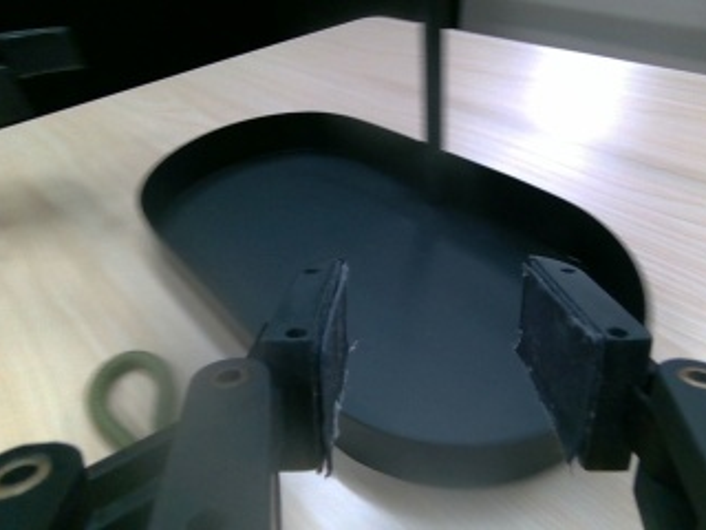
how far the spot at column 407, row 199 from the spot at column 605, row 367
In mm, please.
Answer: 239 mm
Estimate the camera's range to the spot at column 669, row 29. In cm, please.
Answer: 120.6 cm
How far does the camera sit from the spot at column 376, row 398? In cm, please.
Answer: 19.1 cm
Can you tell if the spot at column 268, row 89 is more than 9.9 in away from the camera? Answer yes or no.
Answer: yes
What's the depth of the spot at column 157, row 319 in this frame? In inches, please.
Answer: 9.6 in
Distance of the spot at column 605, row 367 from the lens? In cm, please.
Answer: 6.7 cm
